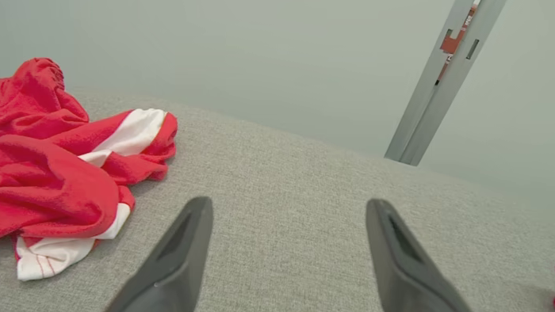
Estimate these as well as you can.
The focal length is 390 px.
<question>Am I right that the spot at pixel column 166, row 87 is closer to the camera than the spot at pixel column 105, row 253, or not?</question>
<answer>Nope.</answer>
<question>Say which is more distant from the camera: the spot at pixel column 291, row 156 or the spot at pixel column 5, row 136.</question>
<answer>That's the spot at pixel column 291, row 156.</answer>
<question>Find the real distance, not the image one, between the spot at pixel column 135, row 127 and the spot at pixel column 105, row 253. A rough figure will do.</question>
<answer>Around 5 in, point to point.</answer>
